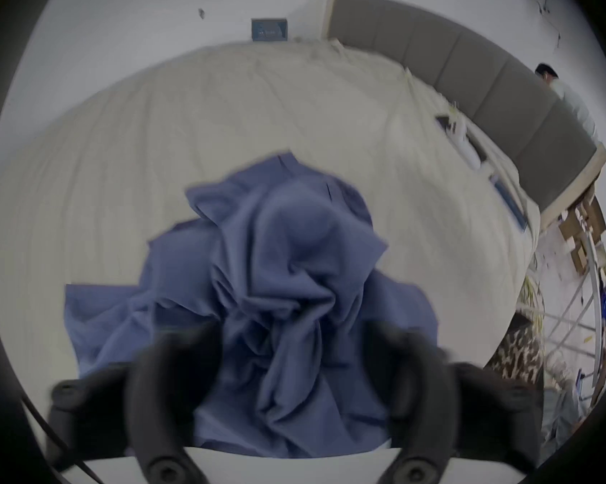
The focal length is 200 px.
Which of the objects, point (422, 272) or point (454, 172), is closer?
point (422, 272)

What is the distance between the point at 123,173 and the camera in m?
0.19

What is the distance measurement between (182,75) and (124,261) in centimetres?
50.4

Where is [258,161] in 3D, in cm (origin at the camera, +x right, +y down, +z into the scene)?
(-5.3, -9.7, 22.9)

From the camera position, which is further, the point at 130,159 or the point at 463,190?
the point at 463,190

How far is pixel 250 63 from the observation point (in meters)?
0.39

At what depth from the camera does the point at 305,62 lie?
414mm

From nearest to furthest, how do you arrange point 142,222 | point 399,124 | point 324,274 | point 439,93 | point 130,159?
point 324,274
point 142,222
point 130,159
point 399,124
point 439,93

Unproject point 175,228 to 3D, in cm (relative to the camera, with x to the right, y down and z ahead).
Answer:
(-12.7, -1.2, 17.7)

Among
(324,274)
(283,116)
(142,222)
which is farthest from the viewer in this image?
(283,116)

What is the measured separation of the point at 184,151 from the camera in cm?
22.2

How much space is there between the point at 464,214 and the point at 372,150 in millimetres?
181

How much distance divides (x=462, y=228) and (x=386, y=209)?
0.14 m

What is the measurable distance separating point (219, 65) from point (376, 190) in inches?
20.76

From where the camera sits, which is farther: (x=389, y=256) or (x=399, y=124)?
(x=399, y=124)

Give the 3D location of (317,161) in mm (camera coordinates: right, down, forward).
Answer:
(19, -103, 246)

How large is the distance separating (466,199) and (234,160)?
0.37 m

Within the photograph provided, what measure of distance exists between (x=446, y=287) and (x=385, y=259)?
0.09 m

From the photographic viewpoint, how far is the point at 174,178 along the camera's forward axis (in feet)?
0.67

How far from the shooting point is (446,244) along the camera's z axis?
22.8 centimetres

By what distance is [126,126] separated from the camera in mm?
234

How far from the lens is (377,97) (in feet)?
1.17

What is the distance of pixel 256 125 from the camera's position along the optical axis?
0.26m
